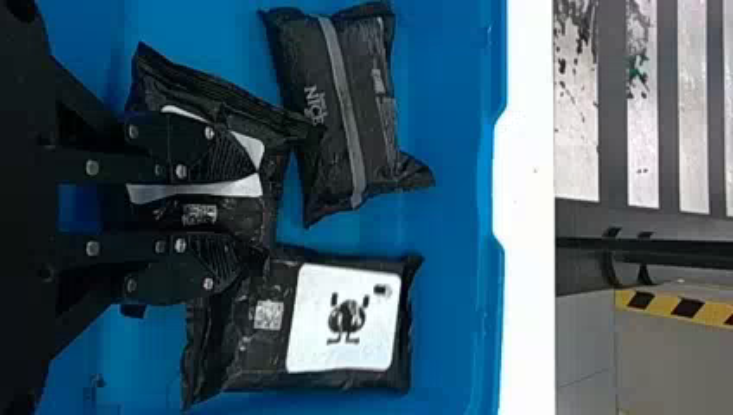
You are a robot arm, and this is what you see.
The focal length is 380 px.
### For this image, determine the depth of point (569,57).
1.76 m

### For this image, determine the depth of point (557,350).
1.64 m

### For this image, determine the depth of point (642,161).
2.12 m

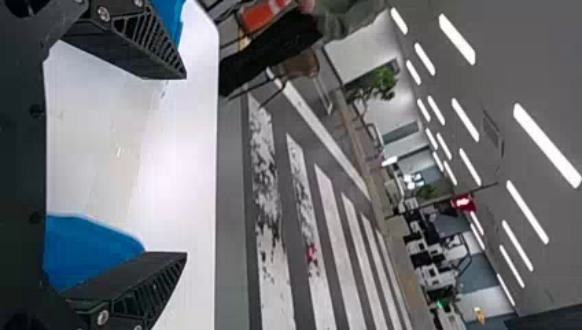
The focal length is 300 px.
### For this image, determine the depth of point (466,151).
6.41 m

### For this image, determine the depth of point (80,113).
0.37 m

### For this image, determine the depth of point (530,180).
4.30 m

